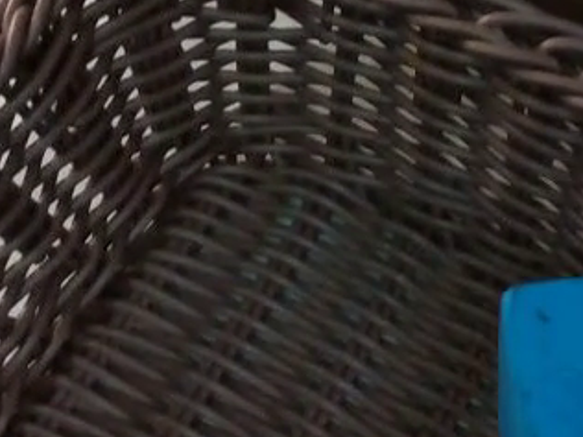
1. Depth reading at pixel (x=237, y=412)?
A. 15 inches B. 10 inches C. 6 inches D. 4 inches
B.
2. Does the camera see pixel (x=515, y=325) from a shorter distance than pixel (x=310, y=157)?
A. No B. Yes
B.
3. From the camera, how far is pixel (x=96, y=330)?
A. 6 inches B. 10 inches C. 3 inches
B.
